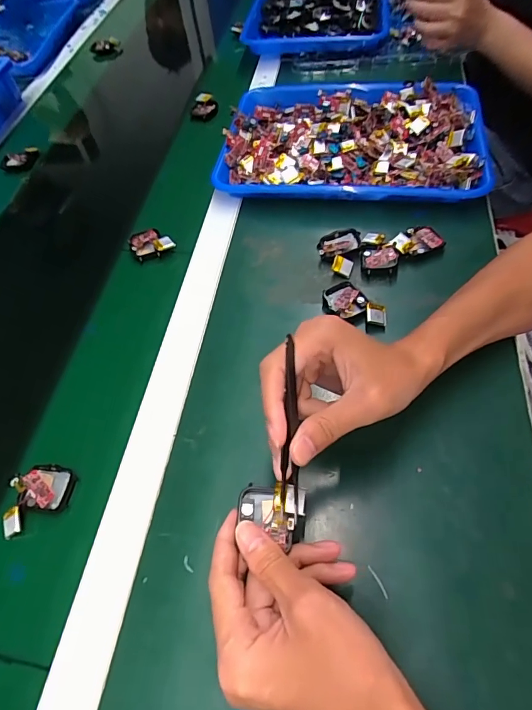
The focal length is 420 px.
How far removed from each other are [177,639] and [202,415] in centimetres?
16.8

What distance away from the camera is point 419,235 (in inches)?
18.25

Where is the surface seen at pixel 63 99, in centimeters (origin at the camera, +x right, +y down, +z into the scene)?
(-91.8, -115.8, 192.7)

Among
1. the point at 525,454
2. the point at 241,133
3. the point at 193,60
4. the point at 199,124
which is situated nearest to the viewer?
the point at 525,454

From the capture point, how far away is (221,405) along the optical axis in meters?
0.387

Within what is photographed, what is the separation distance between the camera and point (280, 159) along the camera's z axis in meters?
0.528

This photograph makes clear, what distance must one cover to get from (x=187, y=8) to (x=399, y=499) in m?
1.723

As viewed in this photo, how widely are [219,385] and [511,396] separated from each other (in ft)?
0.833

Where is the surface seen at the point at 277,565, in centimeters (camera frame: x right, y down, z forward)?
(0.7, 12.4, 25.0)

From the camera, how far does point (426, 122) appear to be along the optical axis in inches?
21.67

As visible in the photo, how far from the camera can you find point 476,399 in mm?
358

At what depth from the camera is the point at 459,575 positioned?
0.969 feet

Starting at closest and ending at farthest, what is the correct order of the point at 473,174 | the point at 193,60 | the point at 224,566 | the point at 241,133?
the point at 224,566 < the point at 473,174 < the point at 241,133 < the point at 193,60

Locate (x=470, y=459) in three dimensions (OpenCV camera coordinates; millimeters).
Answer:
(162, 83, 337)

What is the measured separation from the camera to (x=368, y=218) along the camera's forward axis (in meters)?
0.506

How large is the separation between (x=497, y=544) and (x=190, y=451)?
0.246 m

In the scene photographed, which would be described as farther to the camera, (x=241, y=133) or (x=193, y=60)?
(x=193, y=60)

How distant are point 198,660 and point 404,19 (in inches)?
38.64

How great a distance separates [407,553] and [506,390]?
0.162m

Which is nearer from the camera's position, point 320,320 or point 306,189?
point 320,320

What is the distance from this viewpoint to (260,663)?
212mm

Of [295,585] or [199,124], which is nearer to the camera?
[295,585]

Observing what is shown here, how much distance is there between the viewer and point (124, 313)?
1.585 feet
